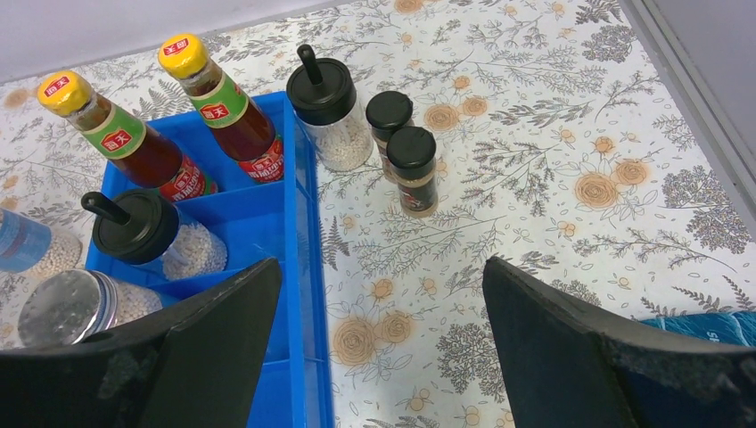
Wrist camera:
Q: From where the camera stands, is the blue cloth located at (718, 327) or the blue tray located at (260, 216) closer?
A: blue cloth
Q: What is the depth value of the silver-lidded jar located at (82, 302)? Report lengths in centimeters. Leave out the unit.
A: 24
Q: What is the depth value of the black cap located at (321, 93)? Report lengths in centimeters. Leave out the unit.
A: 35
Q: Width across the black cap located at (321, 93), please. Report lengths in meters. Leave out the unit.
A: 0.07
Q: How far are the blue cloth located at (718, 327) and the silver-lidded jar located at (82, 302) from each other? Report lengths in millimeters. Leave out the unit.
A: 469
